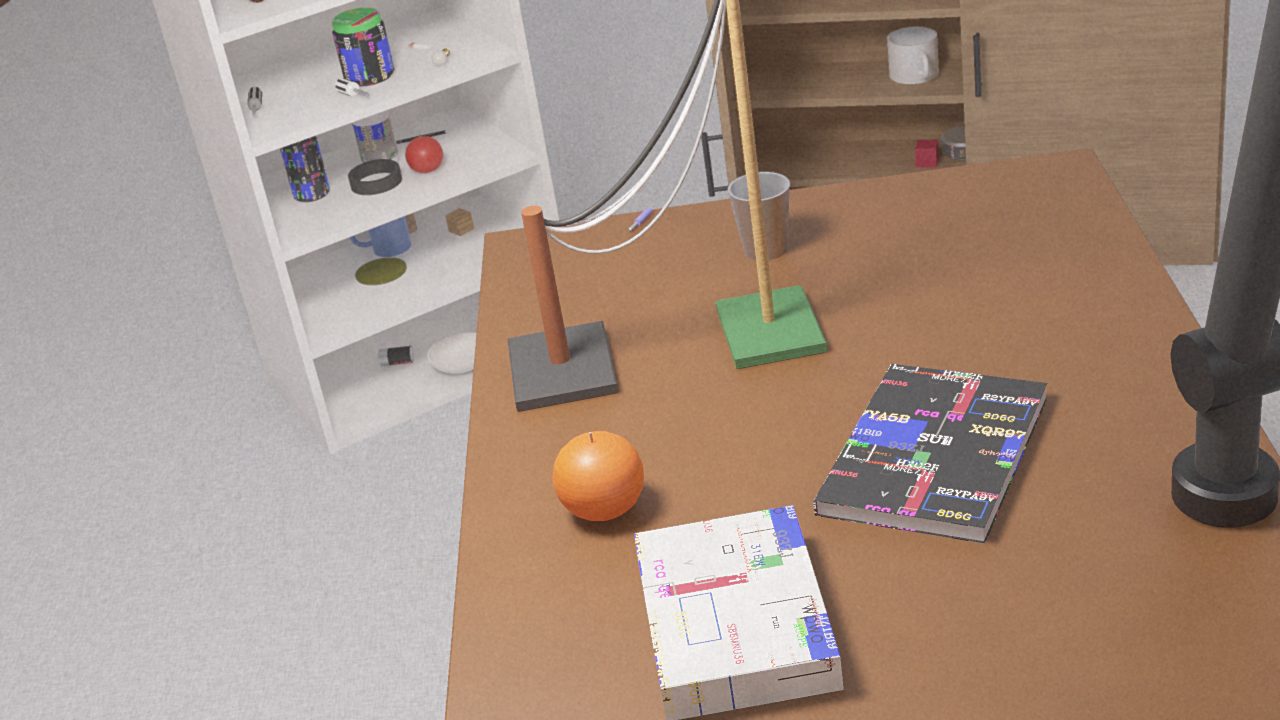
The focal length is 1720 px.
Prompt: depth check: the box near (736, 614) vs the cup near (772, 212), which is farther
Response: the cup

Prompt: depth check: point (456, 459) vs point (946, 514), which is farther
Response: point (456, 459)

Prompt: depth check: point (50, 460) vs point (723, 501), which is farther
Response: point (50, 460)

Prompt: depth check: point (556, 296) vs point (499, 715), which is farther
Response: point (556, 296)

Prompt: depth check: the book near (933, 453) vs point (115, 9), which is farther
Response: point (115, 9)

